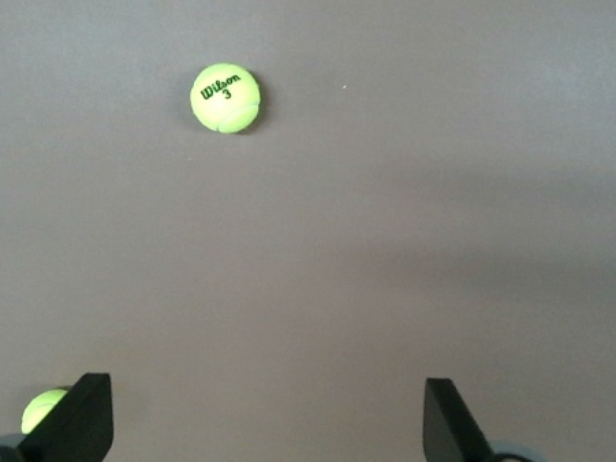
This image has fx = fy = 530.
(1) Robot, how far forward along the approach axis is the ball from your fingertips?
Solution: Something like 0.356 meters.
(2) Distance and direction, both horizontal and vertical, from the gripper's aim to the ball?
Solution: 0.063 meters left and 0.137 meters up in the gripper frame.
